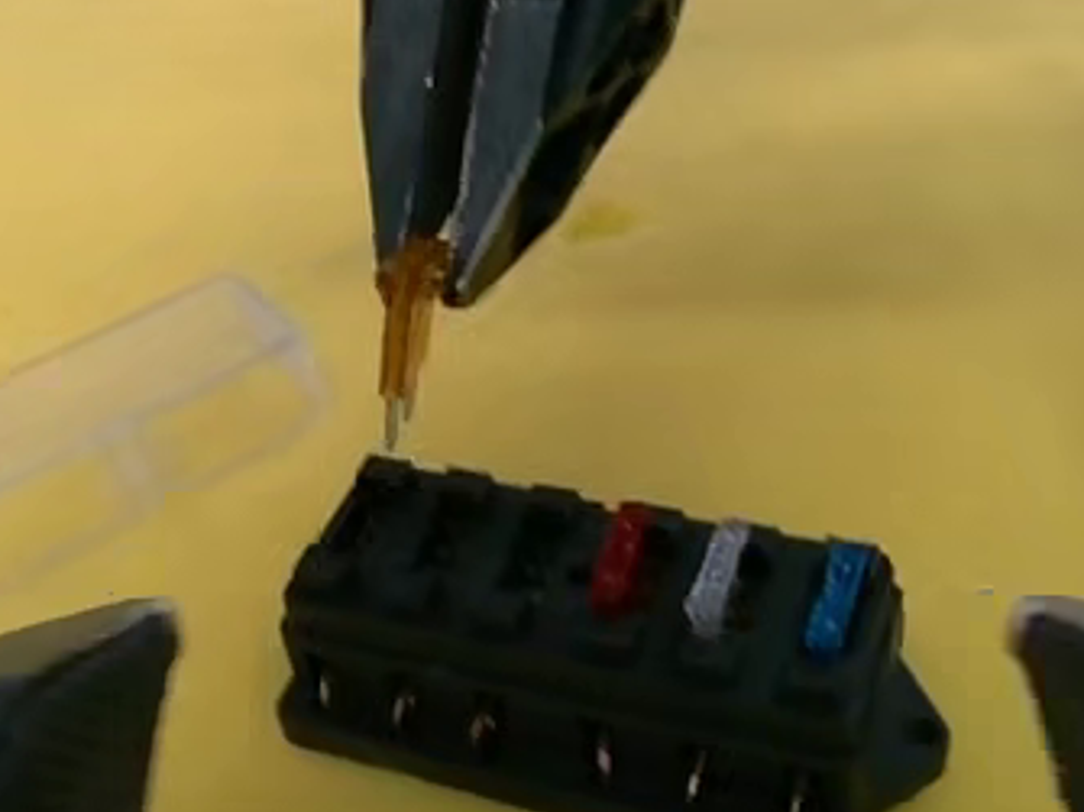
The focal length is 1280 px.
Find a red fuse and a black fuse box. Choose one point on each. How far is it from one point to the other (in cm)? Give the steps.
Red fuse: at (616, 577), depth ≈ 17.8 cm
Black fuse box: at (493, 638), depth ≈ 17.9 cm
Gap in the image plane ≈ 1.9 cm
Depth gap = 17.9 − 17.8 = 0.1 cm
Total distance = √(gap in the image plane² + depth gap²) = √(1.9² + 0.1²) = 1.9 cm
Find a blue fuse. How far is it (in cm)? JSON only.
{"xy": [833, 616], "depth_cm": 17.0}
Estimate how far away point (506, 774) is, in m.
0.19
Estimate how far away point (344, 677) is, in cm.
19.7
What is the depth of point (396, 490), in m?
0.20
